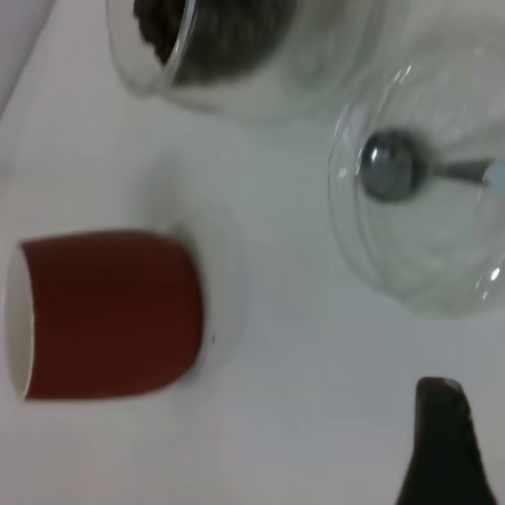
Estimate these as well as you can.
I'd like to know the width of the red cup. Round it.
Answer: 11 cm
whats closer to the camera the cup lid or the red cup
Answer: The cup lid
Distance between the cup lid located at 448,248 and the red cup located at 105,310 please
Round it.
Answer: 19 cm
